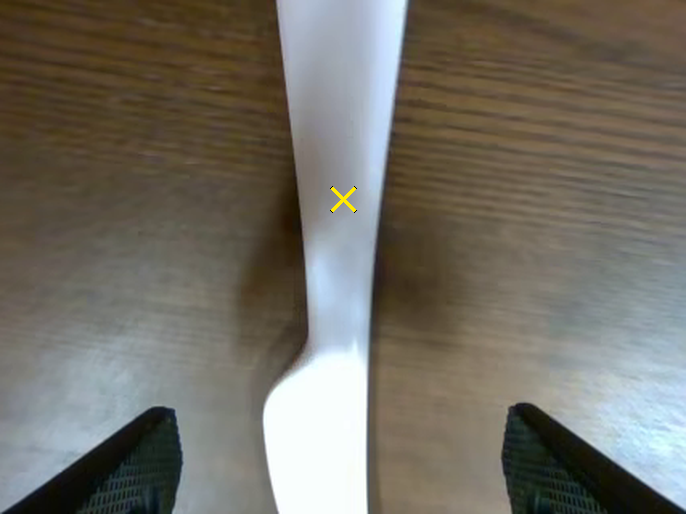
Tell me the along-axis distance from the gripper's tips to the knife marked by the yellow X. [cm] I'd say 1.8 centimetres.
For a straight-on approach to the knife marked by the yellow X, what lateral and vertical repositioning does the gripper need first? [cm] Needs 0.0 centimetres to the right and 3.8 centimetres up to point at the knife marked by the yellow X.
